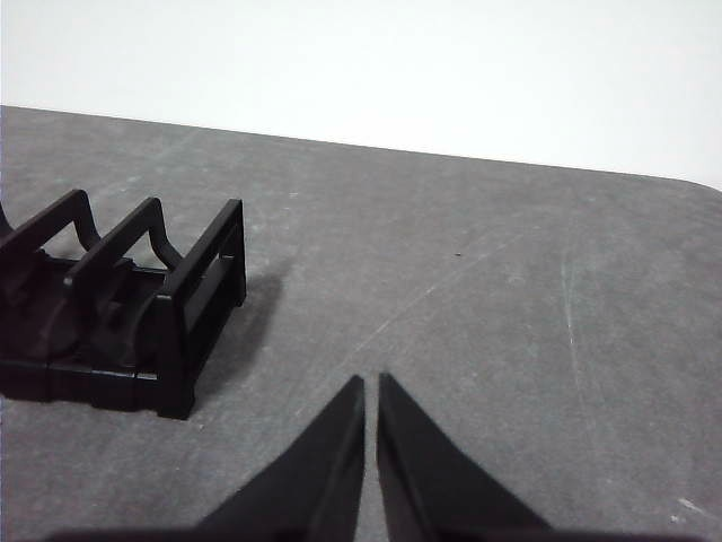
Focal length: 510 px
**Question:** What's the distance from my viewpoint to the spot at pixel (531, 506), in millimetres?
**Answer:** It's 247 millimetres away.

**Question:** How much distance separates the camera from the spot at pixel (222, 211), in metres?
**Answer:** Approximately 0.319 metres.

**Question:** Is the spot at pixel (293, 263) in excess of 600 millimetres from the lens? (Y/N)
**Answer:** N

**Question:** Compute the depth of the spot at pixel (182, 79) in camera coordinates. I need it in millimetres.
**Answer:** 691 millimetres from the camera.

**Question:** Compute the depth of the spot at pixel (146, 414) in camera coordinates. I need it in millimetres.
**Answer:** The depth is 273 millimetres.

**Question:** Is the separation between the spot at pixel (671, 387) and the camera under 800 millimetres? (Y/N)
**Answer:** Y

